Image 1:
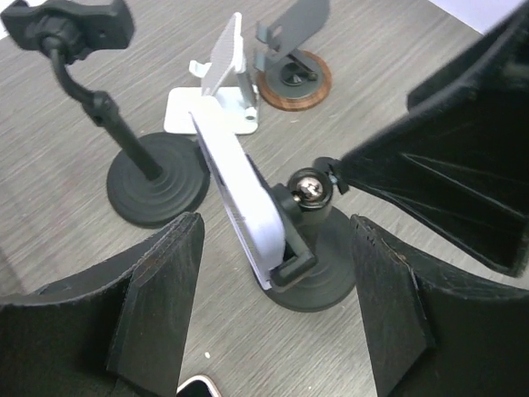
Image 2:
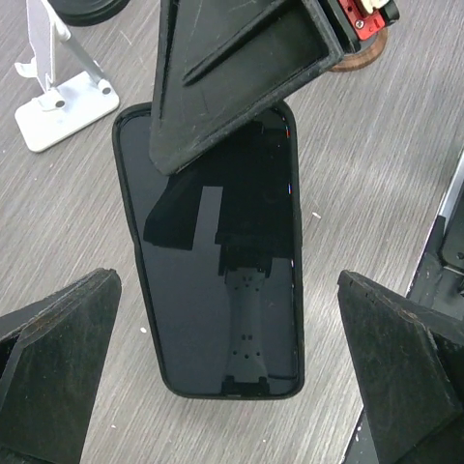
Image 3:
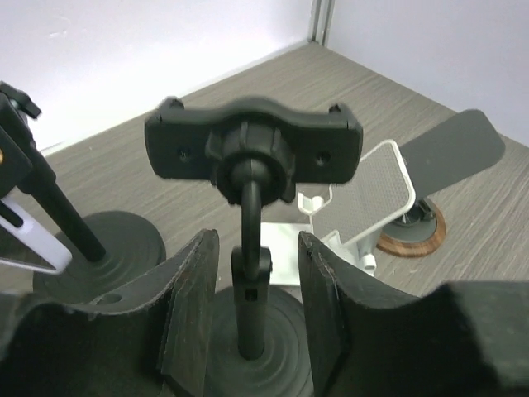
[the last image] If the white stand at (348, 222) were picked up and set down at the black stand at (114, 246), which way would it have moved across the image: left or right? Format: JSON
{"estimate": "left"}
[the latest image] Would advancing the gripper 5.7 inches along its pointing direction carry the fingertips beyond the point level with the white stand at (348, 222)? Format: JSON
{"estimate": true}
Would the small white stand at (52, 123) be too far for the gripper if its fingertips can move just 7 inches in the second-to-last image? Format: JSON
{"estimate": true}
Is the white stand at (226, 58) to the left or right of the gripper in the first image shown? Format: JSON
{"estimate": "left"}
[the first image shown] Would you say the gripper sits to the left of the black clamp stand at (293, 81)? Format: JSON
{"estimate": true}
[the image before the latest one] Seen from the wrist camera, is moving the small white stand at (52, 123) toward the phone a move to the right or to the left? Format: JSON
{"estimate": "right"}
